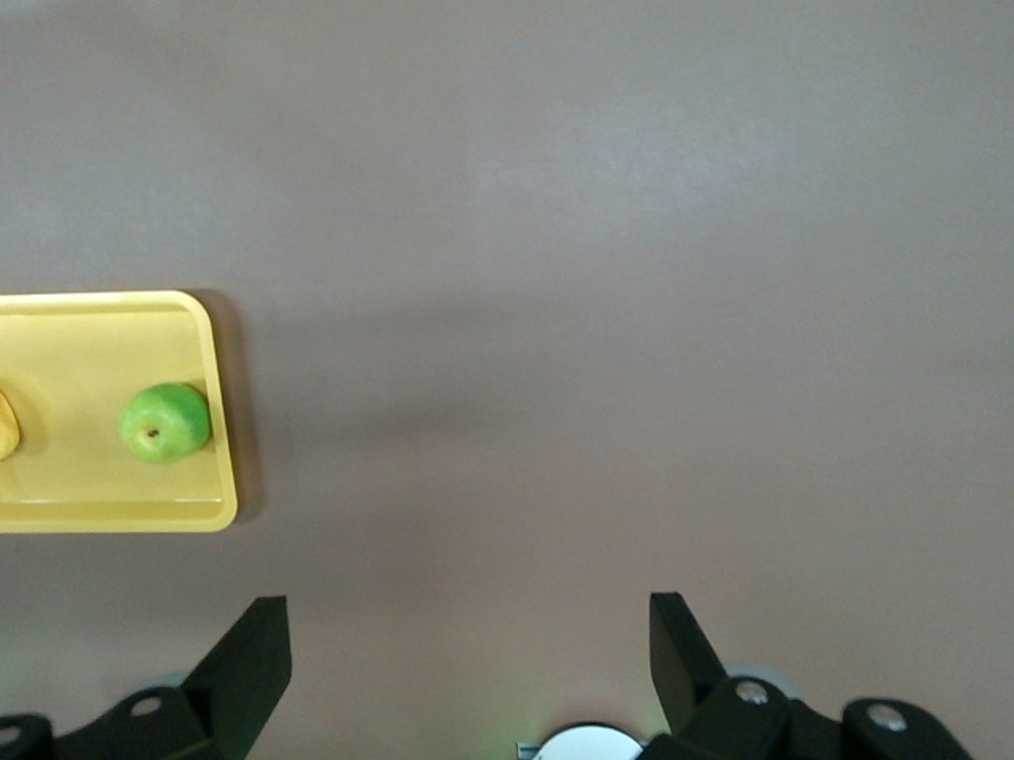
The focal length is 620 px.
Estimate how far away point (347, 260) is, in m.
0.616
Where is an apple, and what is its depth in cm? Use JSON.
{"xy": [165, 420], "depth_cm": 59.8}
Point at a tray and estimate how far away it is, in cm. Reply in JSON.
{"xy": [111, 510], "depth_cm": 68.6}
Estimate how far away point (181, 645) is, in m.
0.744
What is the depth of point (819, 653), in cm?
69.3
